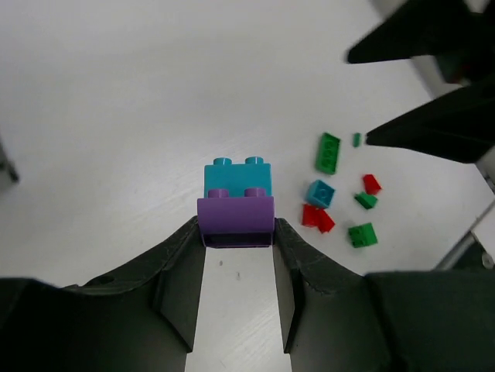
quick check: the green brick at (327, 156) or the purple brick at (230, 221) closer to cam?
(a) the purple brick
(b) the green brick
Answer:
a
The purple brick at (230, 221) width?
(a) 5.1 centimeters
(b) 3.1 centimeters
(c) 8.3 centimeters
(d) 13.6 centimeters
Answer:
b
